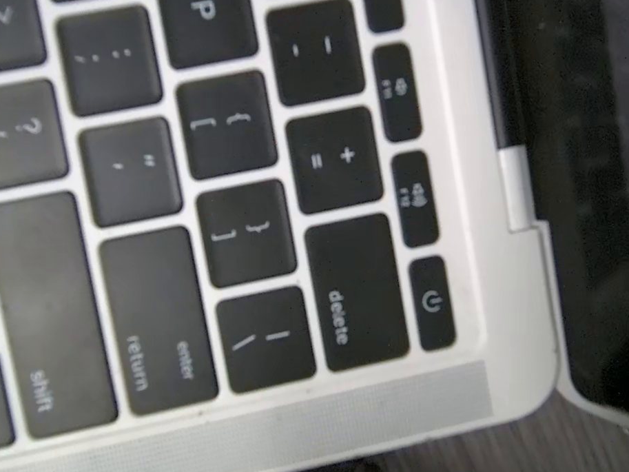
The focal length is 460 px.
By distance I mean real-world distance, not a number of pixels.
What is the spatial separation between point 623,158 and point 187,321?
7.7 cm

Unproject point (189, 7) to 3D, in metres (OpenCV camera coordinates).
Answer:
(-0.022, -0.039, 0.084)

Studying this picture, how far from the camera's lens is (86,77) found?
0.274ft

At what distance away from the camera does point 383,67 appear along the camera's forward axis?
0.085 meters

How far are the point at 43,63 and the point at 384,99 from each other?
0.061m

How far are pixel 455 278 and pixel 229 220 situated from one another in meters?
0.044

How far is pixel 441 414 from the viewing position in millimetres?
91

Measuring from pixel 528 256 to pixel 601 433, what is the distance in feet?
0.147

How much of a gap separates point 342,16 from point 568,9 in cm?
3.8

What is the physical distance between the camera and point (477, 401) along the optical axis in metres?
0.091

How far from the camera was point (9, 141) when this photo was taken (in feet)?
0.274

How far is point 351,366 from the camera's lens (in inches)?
3.51

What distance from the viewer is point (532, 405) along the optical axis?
0.091 meters

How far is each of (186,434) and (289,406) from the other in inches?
0.77

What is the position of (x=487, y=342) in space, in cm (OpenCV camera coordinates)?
(3.4, 1.9, 9.0)

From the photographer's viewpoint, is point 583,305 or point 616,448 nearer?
point 583,305

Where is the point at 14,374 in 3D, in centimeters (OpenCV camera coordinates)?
(-5.4, 2.3, 8.6)

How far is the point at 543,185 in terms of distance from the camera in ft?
0.273

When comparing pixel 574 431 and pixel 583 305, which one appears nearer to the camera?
pixel 583 305

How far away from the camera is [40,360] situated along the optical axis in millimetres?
86
